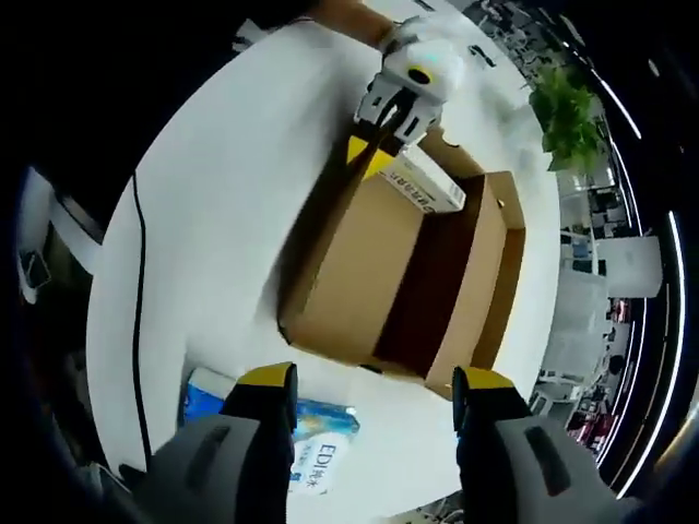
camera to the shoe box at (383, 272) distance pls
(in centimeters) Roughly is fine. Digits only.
30
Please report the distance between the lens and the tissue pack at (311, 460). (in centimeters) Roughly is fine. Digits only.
18
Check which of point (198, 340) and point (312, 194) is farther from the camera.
point (312, 194)
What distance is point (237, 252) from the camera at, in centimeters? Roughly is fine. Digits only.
22
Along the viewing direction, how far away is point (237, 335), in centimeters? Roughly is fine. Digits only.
22
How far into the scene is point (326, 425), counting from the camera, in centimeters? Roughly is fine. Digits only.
21
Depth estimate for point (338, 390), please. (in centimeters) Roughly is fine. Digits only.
27
